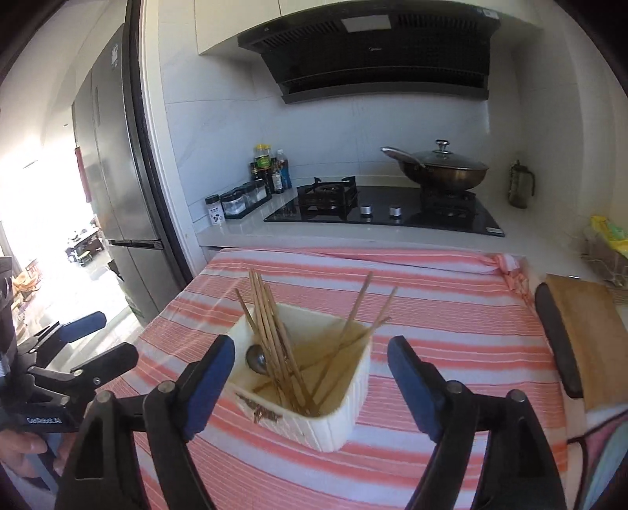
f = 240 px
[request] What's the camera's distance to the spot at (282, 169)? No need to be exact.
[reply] around 1093 millimetres
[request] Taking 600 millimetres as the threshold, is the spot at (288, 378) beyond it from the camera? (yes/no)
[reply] no
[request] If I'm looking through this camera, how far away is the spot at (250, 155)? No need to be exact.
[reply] around 1038 millimetres
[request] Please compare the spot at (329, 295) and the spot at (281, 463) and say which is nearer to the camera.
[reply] the spot at (281, 463)
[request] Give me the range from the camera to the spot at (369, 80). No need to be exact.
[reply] around 715 millimetres
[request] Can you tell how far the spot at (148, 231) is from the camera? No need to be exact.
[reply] around 845 millimetres
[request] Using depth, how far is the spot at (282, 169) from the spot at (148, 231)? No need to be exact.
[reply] around 686 millimetres
